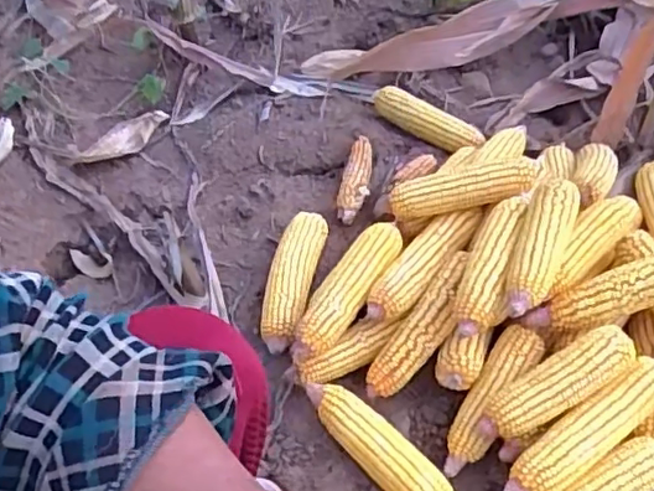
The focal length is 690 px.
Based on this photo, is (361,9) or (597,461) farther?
(361,9)

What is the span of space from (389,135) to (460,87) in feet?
0.626

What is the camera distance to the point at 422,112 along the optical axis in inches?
45.17

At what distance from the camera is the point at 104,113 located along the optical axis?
1.345 metres

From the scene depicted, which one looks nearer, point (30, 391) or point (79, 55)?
point (30, 391)

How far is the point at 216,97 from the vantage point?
1316mm

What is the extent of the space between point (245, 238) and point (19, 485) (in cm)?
71.1

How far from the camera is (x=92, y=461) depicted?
316 mm

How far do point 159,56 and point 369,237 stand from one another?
75.7 centimetres

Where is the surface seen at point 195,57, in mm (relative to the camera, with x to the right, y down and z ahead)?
(-257, -365, 1343)

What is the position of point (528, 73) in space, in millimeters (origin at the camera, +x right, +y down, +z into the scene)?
(364, -310, 1243)

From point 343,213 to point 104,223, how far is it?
1.265ft

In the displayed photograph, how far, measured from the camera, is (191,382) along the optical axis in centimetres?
33.4

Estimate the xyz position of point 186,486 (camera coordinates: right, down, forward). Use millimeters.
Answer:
(-62, 107, 306)

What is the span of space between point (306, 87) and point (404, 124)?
0.714ft

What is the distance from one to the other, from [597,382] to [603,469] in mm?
89

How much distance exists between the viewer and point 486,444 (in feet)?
2.544

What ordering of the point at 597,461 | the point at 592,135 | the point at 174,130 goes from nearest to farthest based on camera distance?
the point at 597,461 → the point at 592,135 → the point at 174,130

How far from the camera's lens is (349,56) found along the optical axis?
1298 mm

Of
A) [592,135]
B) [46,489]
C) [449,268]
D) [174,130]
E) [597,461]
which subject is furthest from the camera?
[174,130]

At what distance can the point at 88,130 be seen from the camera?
4.316ft

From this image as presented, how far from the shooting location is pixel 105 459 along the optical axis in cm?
31.4

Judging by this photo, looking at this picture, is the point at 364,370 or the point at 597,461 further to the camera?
the point at 364,370
